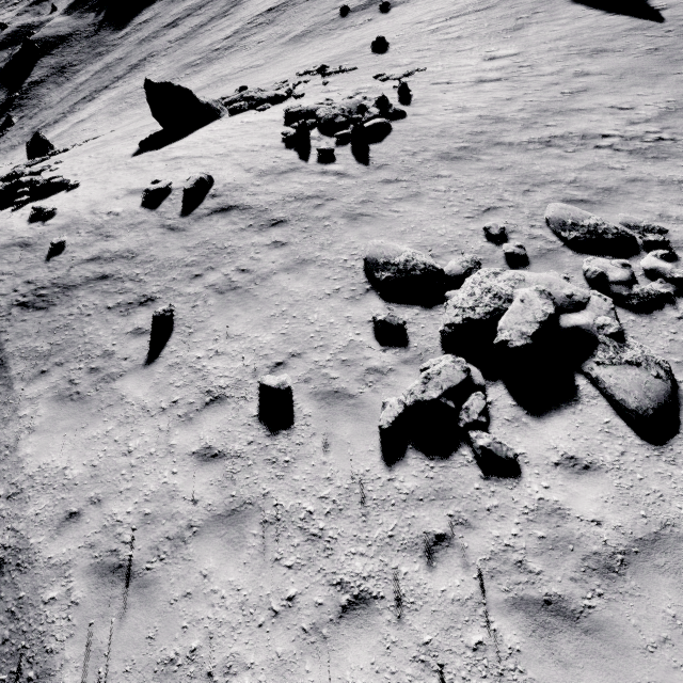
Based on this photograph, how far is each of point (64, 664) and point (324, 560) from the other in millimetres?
3623

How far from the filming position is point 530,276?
283 inches

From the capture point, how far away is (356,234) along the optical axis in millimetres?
9359

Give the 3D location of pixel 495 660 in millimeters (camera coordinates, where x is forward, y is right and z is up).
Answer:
(3992, 1803, -3724)

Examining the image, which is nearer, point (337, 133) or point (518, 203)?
point (518, 203)

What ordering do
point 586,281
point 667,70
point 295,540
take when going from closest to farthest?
point 295,540 → point 586,281 → point 667,70

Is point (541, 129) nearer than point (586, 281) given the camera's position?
No

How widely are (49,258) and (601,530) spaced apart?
15087 mm

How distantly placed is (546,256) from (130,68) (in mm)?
86213

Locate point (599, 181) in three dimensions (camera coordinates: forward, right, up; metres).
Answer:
(9.59, 7.23, 4.48)

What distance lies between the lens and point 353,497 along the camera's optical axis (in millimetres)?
5273

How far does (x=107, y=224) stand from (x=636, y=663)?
15641 mm

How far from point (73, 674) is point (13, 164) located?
5902 cm

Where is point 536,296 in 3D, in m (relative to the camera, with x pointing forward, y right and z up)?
(6.73, 3.84, 0.89)

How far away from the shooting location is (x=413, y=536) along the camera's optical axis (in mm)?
4863

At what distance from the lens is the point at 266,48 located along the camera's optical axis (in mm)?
38438

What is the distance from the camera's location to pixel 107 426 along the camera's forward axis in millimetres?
6738

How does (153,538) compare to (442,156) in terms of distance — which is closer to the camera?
(153,538)

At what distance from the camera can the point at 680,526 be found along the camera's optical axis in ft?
15.0

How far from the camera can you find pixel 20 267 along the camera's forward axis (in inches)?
424

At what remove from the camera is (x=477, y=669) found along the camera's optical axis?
156 inches

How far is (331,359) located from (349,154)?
9013 millimetres

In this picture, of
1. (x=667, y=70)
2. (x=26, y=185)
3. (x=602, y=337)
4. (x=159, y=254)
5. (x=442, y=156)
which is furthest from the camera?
(x=26, y=185)
